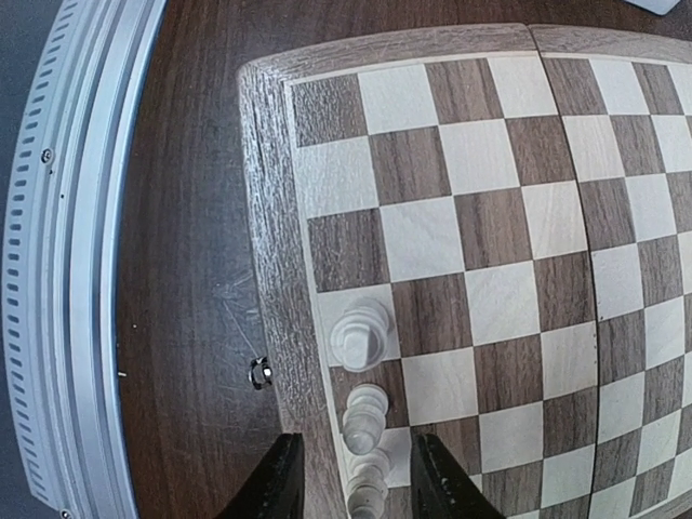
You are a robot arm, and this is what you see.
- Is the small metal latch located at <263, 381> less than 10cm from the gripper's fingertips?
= yes
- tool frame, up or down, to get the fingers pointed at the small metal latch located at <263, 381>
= down
